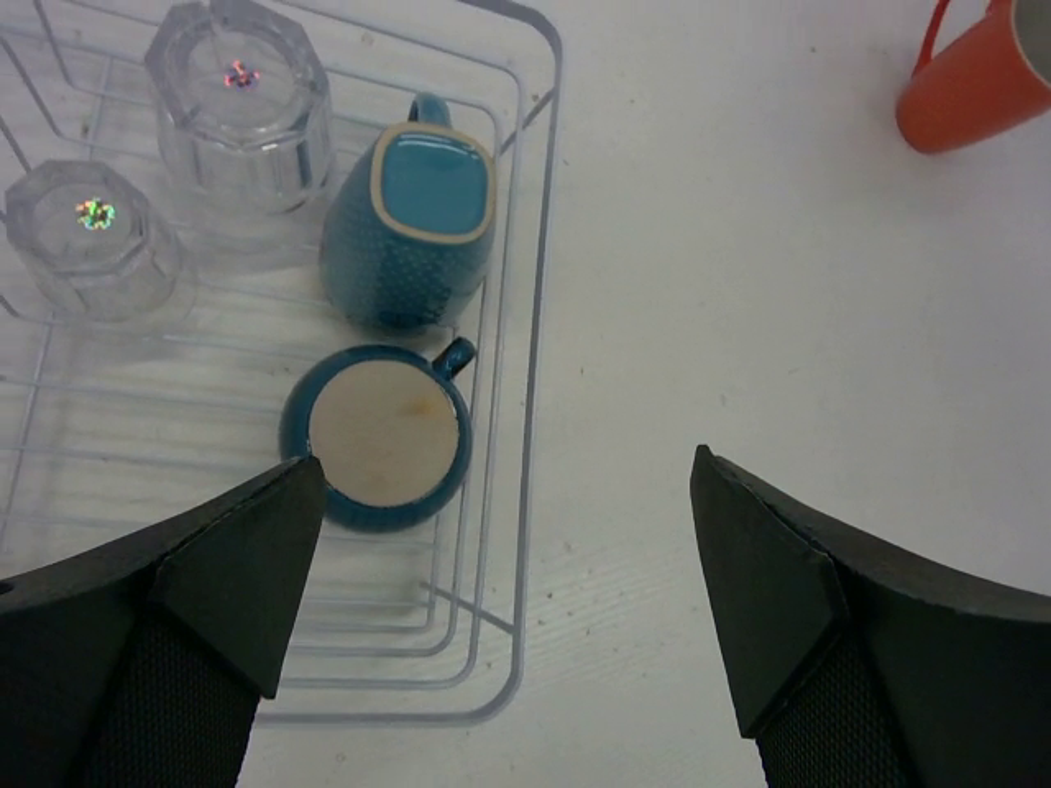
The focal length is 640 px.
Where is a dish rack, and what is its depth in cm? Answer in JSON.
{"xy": [125, 430], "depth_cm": 31.1}
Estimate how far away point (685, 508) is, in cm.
40.0
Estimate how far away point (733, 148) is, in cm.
45.6
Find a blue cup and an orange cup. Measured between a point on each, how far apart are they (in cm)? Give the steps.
Blue cup: at (411, 220), depth ≈ 24.7 cm
Orange cup: at (987, 82), depth ≈ 44.1 cm
Gap in the image plane ≈ 39.3 cm
Depth gap = 44.1 - 24.7 = 19.4 cm
Distance = √(gap in the image plane² + depth gap²) = √(39.3² + 19.4²) = 43.8 cm
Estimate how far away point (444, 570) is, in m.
0.348
